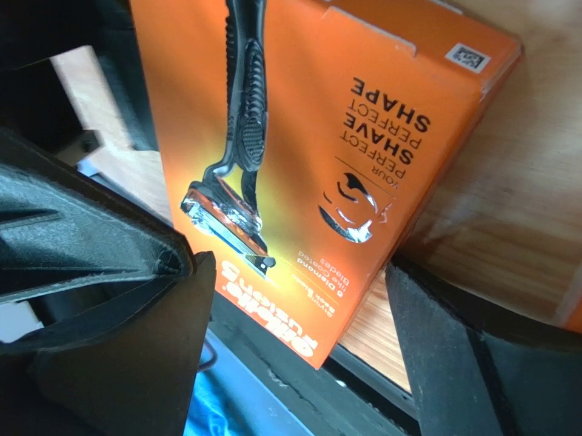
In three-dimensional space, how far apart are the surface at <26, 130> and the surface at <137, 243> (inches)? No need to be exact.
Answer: 4
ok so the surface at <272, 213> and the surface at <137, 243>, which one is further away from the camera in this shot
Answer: surface at <272, 213>
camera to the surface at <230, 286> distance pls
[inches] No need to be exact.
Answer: 8
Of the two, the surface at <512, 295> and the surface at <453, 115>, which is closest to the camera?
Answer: surface at <453, 115>
